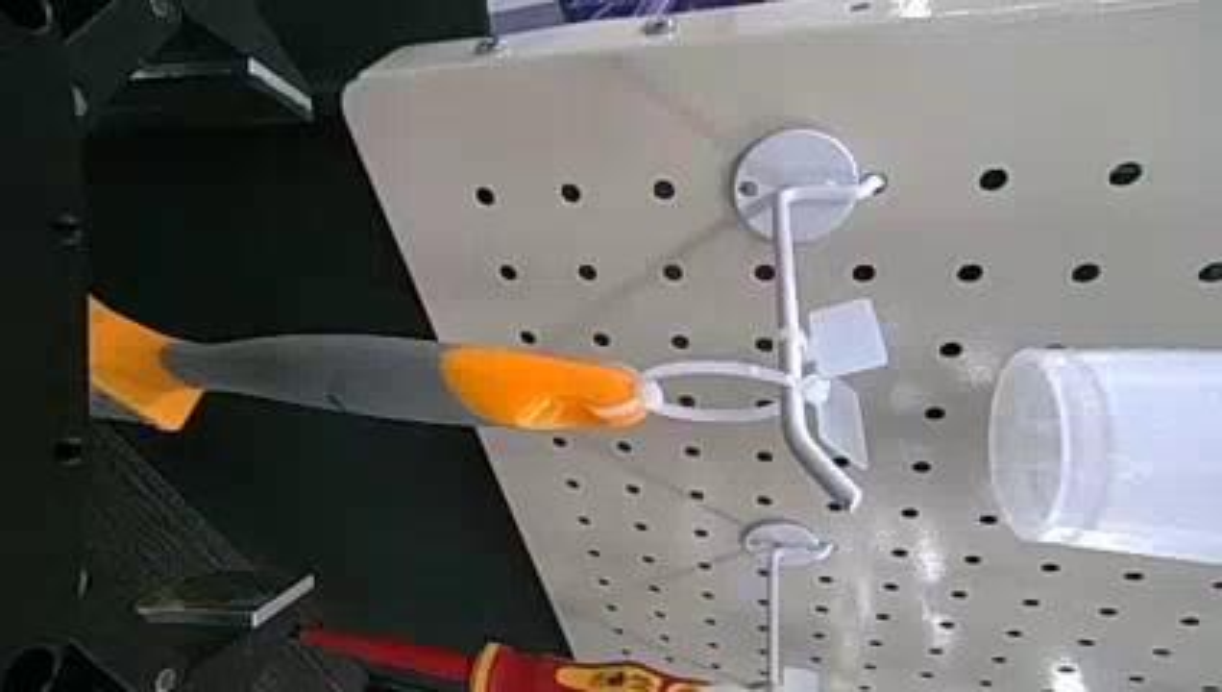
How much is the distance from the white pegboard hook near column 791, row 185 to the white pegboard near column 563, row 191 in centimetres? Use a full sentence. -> From the white pegboard hook near column 791, row 185 to the white pegboard near column 563, row 191 it is 6.8 centimeters.
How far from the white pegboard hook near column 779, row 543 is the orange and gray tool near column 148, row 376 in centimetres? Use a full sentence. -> The 3D distance between the orange and gray tool near column 148, row 376 and the white pegboard hook near column 779, row 543 comes to 24.3 centimeters.
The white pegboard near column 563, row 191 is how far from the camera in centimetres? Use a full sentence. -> The range from the camera to the white pegboard near column 563, row 191 is 19.3 centimeters.
